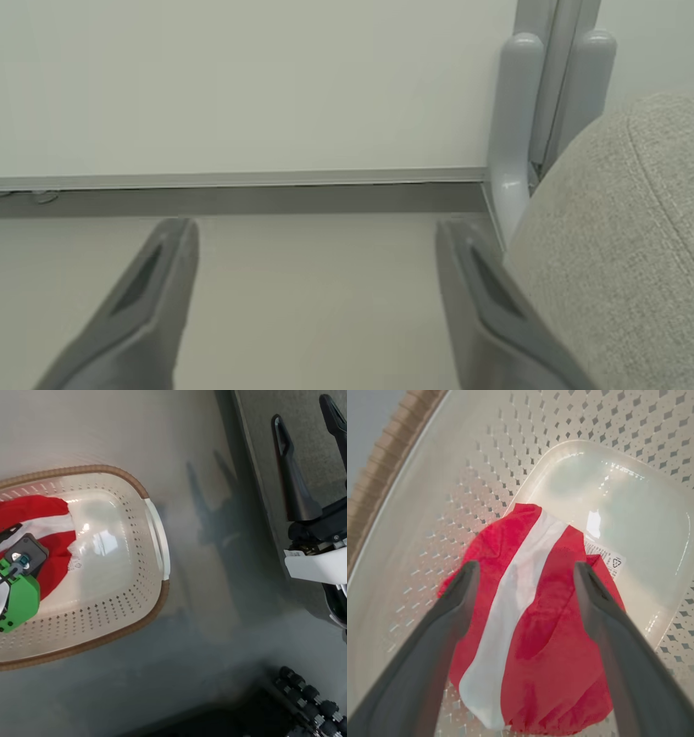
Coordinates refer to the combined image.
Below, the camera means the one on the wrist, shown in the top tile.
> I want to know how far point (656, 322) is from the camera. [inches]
8.6in.
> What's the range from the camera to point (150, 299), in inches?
3.4in.
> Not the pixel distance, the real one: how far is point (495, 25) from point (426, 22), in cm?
6.6cm.
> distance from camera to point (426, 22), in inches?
22.8in.
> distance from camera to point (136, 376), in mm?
80mm.
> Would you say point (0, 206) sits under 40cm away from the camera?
No.
